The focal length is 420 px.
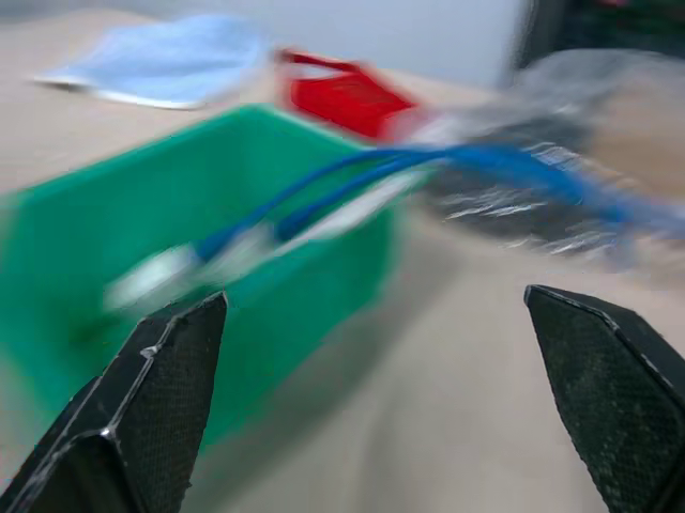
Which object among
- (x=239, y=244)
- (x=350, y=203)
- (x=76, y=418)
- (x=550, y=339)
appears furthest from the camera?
(x=239, y=244)

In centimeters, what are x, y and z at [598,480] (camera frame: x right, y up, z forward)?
(4.6, -3.9, 7.3)

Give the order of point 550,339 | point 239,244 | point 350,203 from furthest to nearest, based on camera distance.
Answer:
point 239,244
point 350,203
point 550,339

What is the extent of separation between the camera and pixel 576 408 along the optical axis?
0.263 ft

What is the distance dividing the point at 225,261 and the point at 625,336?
0.548 feet

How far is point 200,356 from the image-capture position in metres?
0.083

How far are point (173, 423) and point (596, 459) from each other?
0.073 metres

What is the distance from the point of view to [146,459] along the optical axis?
61 mm

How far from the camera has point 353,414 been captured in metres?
0.171

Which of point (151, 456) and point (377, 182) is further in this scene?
point (377, 182)

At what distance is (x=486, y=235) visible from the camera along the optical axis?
270 millimetres

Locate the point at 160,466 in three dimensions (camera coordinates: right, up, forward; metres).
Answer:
(-0.027, -0.032, 0.064)

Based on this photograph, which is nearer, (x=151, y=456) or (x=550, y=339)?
(x=151, y=456)

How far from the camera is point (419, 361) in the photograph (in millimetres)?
191

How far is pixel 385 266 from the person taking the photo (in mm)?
188

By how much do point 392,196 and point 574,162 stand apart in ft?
0.539

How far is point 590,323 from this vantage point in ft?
0.247

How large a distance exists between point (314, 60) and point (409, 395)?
289 mm

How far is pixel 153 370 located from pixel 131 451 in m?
0.011

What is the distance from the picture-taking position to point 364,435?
16.6cm

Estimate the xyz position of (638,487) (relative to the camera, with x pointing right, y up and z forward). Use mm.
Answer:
(46, -35, 63)

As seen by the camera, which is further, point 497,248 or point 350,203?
point 497,248

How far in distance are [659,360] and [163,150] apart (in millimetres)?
195
